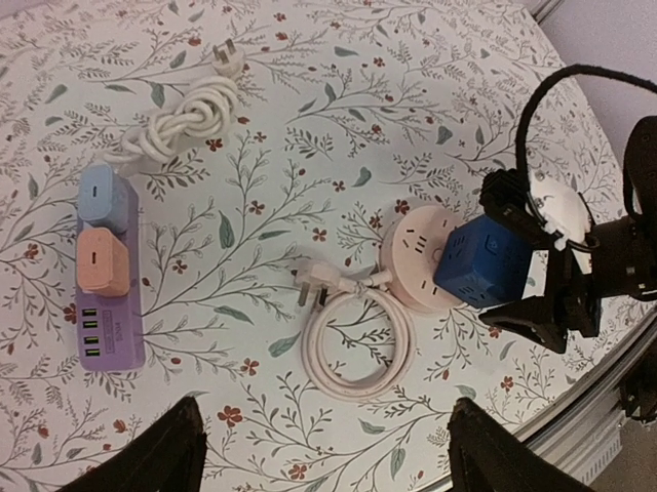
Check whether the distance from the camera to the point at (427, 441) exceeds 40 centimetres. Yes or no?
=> No
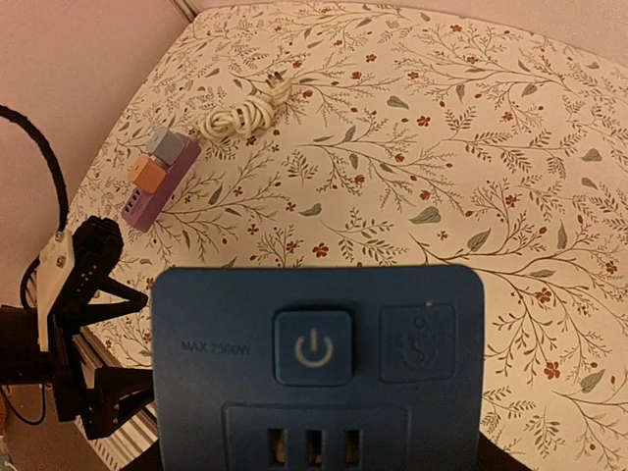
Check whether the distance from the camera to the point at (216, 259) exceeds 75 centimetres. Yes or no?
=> No
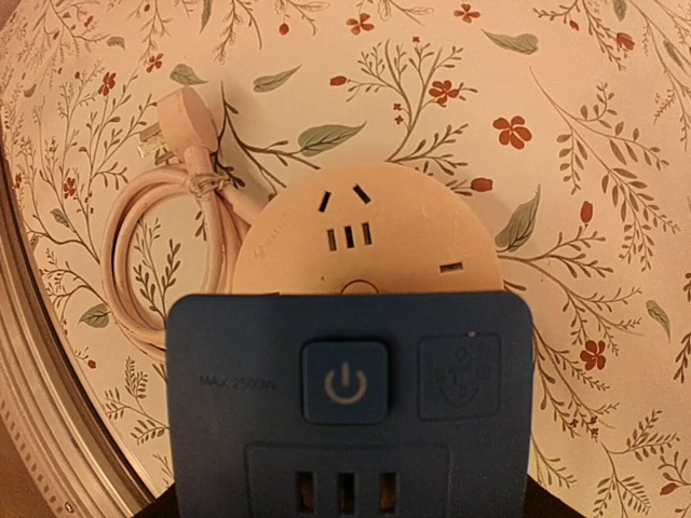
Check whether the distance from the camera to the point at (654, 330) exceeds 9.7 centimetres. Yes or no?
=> Yes
